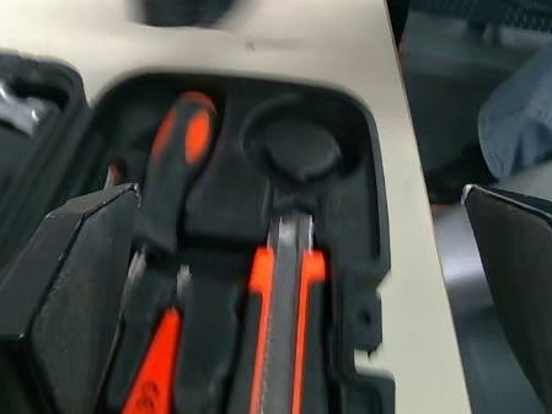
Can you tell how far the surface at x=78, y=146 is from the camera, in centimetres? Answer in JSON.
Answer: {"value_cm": 22.4}
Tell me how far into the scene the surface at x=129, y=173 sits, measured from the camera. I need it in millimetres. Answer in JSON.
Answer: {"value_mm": 229}
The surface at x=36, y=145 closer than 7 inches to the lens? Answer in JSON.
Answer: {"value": false}
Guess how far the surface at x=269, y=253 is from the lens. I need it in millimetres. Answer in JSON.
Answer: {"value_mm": 200}
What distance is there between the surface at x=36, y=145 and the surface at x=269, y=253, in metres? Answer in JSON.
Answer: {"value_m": 0.126}
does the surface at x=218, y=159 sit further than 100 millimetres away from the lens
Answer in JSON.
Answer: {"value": true}
